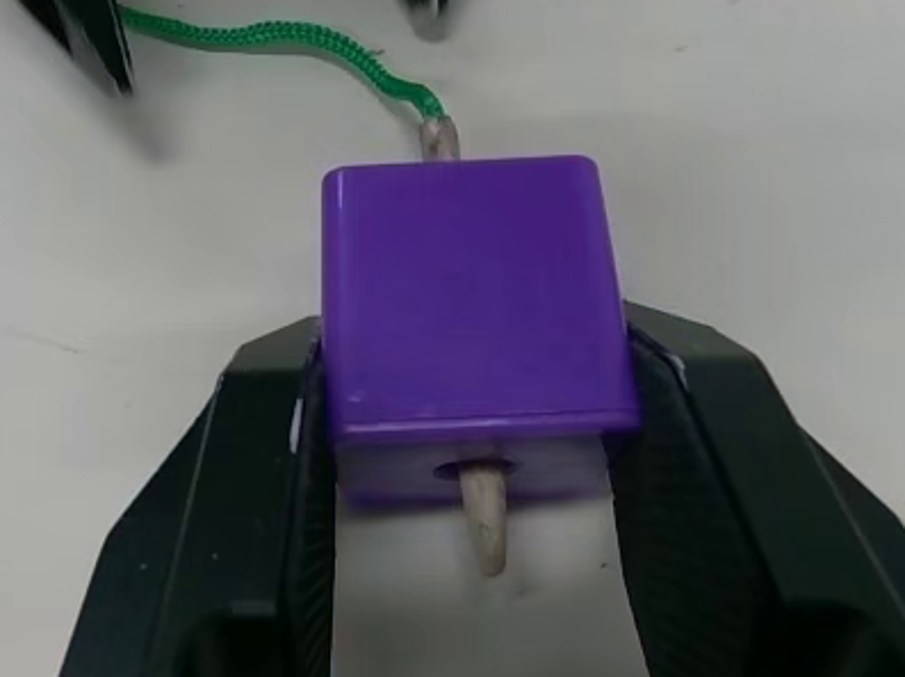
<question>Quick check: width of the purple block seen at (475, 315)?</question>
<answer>about 2.9 centimetres</answer>
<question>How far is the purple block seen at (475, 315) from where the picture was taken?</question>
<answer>about 8.5 centimetres</answer>
